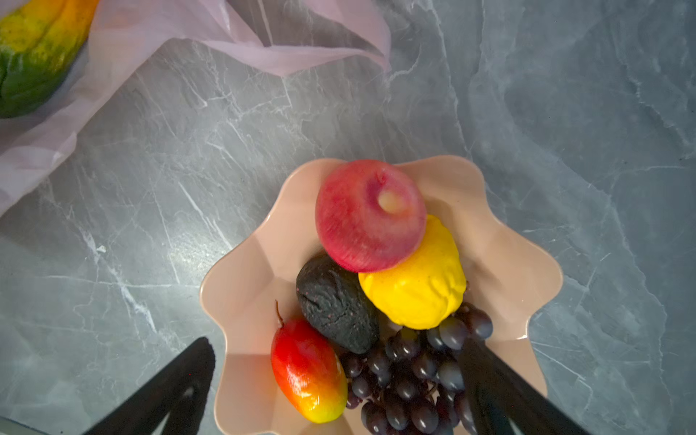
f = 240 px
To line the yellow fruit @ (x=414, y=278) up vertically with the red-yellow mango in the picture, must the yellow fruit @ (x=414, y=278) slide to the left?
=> yes
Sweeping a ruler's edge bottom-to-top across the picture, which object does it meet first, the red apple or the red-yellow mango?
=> the red-yellow mango
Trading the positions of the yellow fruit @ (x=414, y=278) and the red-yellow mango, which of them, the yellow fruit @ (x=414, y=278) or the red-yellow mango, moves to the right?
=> the red-yellow mango
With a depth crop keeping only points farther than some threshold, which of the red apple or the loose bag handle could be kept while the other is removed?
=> the loose bag handle
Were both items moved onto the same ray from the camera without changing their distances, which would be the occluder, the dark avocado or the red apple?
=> the red apple
